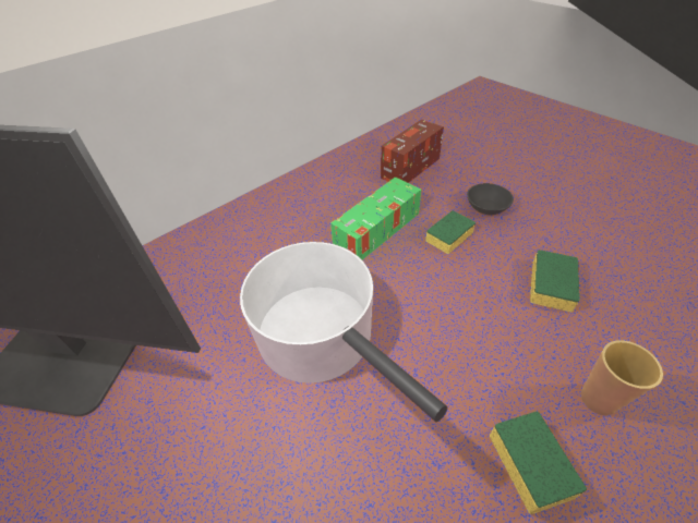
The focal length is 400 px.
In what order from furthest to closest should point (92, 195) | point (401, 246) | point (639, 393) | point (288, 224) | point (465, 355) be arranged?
point (288, 224) → point (401, 246) → point (465, 355) → point (639, 393) → point (92, 195)

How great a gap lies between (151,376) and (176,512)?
0.213 m

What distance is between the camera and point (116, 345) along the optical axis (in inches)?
26.46

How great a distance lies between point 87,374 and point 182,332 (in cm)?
23.9

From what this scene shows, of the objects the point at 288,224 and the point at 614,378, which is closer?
the point at 614,378

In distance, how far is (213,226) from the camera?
893mm

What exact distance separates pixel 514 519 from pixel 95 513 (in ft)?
1.720

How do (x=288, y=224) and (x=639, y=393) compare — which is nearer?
(x=639, y=393)

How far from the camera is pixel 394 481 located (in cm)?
52.2

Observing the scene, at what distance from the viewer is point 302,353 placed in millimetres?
555

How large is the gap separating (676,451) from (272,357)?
1.852 feet

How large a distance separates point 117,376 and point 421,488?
49.2cm

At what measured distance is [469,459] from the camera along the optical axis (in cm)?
53.7

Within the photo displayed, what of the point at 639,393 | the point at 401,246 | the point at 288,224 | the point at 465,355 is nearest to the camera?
the point at 639,393

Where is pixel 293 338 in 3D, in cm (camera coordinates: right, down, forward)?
(-9.3, 13.0, 67.6)

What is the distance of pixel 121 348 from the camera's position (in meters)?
0.669

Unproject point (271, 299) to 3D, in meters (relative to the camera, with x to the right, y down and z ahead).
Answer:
(-0.138, 0.067, 0.711)

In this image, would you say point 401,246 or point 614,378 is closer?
point 614,378

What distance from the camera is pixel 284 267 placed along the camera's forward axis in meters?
0.694

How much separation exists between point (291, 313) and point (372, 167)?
48.8cm

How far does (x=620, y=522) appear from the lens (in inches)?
18.96

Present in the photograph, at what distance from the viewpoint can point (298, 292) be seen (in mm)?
745

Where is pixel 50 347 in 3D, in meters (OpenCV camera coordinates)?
(-0.486, 0.139, 0.653)
